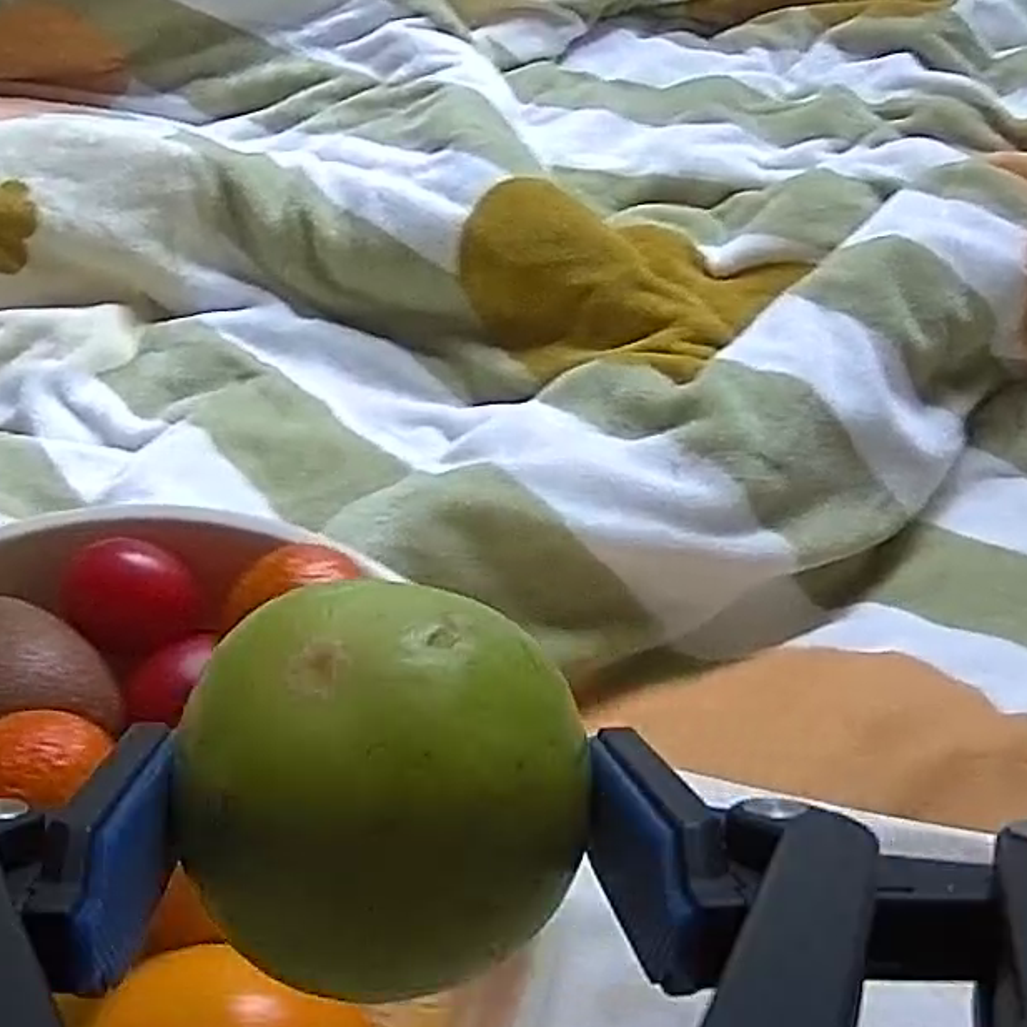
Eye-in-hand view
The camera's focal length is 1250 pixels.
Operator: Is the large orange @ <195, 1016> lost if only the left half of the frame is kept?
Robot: No
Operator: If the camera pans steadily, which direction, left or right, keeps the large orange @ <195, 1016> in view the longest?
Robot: Left
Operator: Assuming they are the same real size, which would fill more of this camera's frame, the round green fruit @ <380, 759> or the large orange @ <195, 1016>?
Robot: The round green fruit
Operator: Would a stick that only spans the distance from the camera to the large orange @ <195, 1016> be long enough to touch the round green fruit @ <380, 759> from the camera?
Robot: Yes
